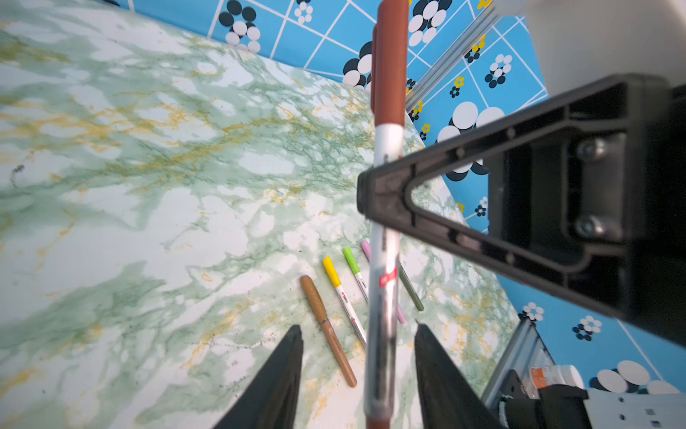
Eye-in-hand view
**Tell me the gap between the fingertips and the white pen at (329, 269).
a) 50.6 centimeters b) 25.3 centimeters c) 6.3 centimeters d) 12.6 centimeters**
b) 25.3 centimeters

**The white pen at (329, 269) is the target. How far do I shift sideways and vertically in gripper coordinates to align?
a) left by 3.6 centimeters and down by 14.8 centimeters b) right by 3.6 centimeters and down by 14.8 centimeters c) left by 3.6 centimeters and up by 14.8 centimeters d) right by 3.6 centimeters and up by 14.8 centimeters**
a) left by 3.6 centimeters and down by 14.8 centimeters

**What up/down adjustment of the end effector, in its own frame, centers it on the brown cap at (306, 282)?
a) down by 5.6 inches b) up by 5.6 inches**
a) down by 5.6 inches

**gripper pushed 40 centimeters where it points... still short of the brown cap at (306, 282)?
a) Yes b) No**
b) No

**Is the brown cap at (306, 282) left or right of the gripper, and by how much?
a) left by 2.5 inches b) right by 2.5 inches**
a) left by 2.5 inches

